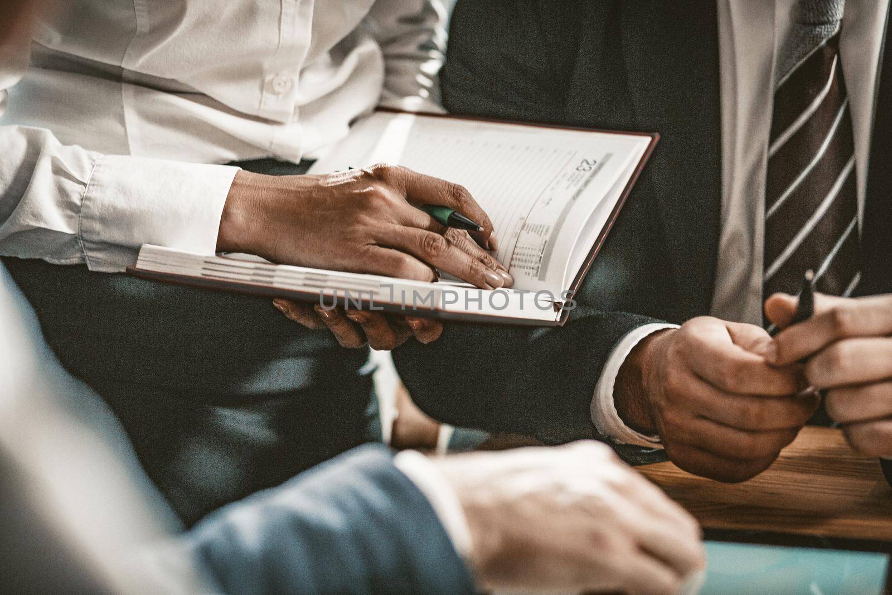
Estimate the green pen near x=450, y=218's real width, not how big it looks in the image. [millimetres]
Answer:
9 mm.
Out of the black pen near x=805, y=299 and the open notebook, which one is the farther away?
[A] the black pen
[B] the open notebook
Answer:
B
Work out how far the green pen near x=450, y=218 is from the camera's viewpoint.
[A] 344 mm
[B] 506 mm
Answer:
B
